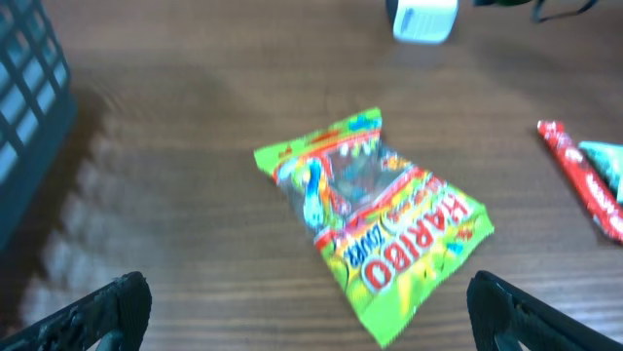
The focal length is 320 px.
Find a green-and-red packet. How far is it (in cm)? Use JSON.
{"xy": [399, 227], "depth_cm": 24.5}
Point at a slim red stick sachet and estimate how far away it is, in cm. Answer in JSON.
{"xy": [598, 199], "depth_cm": 31.0}
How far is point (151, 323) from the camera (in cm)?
21.7
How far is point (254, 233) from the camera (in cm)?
26.5
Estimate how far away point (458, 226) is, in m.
0.258
